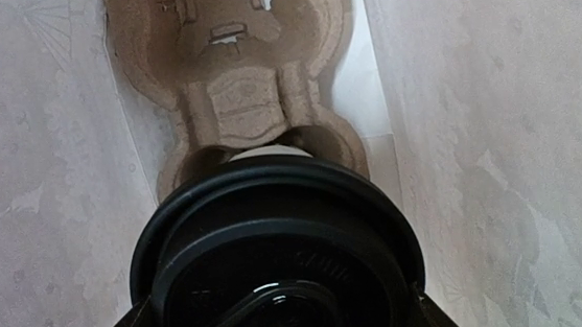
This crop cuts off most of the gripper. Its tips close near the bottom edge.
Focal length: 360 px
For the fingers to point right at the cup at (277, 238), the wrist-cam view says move up.
